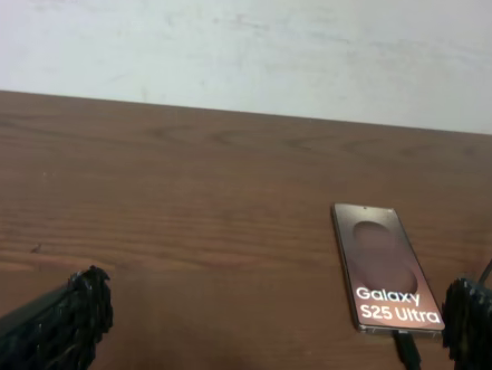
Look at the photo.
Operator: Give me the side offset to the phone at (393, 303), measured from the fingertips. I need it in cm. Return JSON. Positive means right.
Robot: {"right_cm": 9.8}
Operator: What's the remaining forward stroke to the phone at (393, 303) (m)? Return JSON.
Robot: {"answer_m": 0.153}
